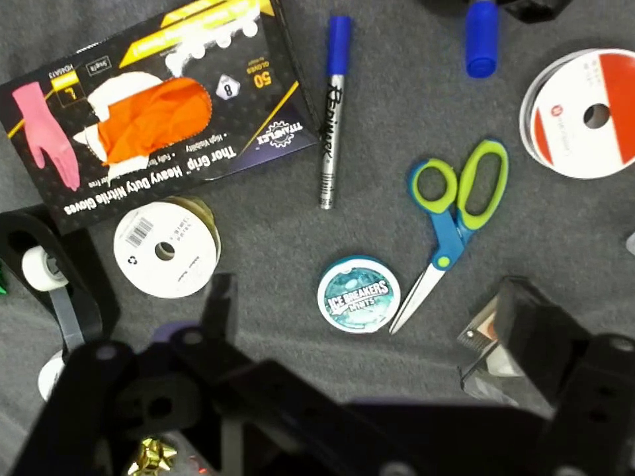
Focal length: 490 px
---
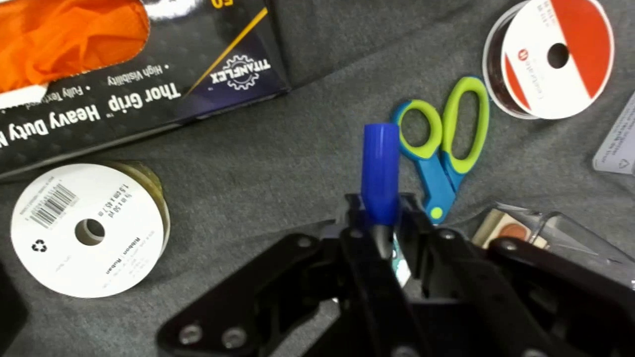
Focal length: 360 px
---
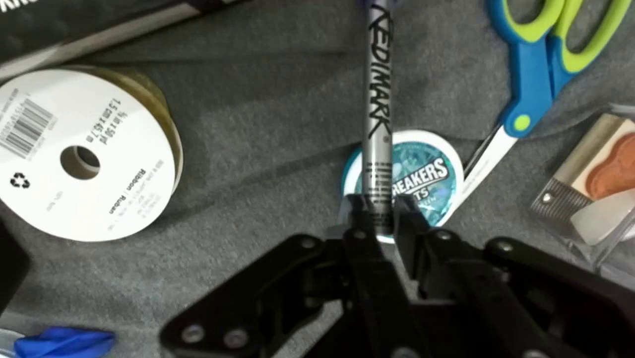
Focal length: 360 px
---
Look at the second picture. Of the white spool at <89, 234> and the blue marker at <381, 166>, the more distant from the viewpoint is the white spool.
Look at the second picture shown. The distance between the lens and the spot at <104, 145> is 225 millimeters.
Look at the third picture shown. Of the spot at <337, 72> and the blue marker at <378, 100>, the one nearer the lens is the blue marker at <378, 100>.
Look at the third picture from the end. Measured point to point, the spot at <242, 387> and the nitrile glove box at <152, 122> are 321 millimeters apart.
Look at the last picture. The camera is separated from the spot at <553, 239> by 284 millimeters.
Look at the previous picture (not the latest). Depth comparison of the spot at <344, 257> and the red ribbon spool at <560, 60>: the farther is the red ribbon spool at <560, 60>.
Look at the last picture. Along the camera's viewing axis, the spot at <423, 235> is 129 millimeters out.
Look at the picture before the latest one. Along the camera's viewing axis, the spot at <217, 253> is 297 millimeters out.
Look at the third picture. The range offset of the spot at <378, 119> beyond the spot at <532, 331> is 96 millimeters.
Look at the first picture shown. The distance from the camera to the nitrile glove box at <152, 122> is 366 millimeters.
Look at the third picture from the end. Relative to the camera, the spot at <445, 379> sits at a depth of 527 millimeters.
